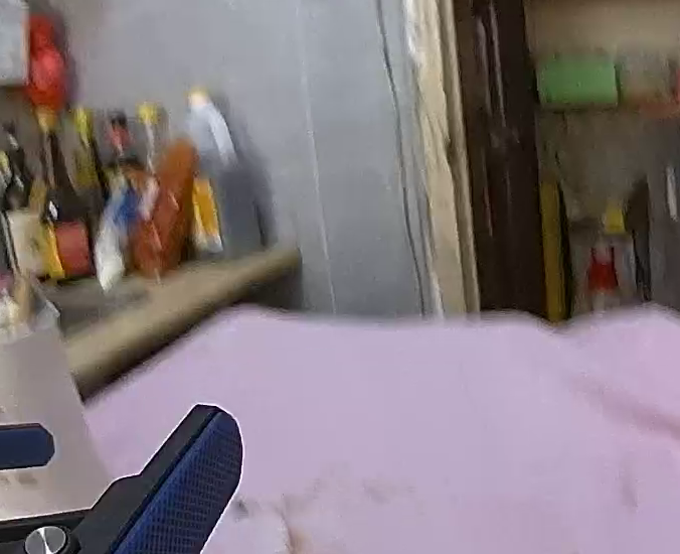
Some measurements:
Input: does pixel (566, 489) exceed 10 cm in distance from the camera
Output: Yes
